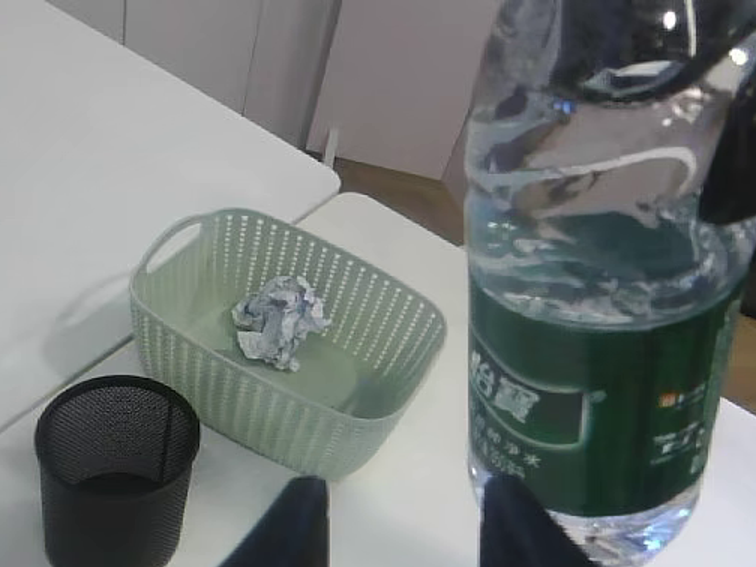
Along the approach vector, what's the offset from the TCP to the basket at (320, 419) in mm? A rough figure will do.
322 millimetres
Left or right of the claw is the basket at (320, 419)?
left
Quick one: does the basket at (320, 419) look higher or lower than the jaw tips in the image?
higher
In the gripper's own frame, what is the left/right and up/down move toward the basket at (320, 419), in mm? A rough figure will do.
left: 51 millimetres, down: 148 millimetres
